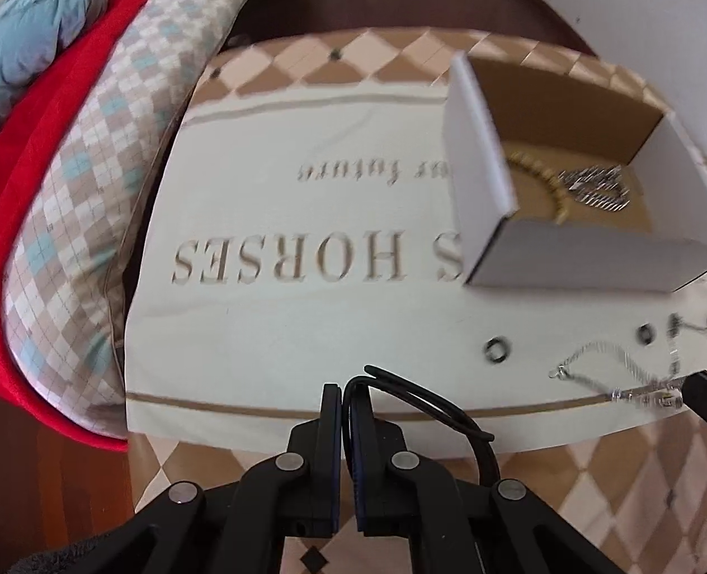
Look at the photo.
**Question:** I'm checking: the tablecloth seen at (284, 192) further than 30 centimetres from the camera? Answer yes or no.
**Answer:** No

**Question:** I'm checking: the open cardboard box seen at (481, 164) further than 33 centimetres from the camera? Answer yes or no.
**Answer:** No

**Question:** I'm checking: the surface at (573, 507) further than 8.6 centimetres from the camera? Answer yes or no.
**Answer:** Yes

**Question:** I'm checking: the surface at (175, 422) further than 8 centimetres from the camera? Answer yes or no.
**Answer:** Yes

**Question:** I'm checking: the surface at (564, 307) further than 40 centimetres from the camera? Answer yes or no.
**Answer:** No

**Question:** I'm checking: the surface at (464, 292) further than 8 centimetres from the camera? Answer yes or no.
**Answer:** Yes

